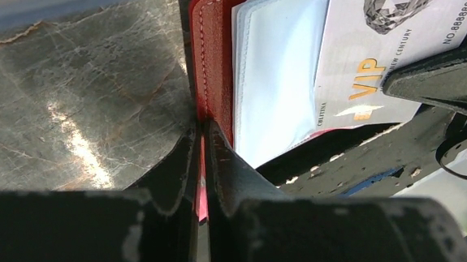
Distance the end effector must still advance to draw even with the white credit card at [395, 23] (metres)? Just the number. 0.024
Please estimate how far the red cover at [212, 3] lies ahead of the gripper tips along its pointing axis. (in metres) Just the number. 0.012
distance left right from fingers to the red cover at [212, 3] (metres)? Just the number. Positive means right. 0.004
